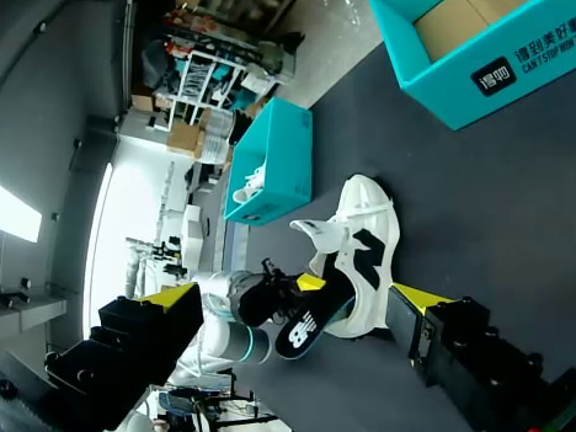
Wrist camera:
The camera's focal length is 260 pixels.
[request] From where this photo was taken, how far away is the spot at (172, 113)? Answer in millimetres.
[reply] Roughly 4146 millimetres
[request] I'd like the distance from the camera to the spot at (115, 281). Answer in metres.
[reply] Roughly 3.892 metres
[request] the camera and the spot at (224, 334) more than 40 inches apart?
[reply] No
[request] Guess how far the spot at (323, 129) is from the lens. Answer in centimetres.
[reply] Roughly 68.9 centimetres
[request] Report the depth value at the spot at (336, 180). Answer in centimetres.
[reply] Roughly 59.8 centimetres
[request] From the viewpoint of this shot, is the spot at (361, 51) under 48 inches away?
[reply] No
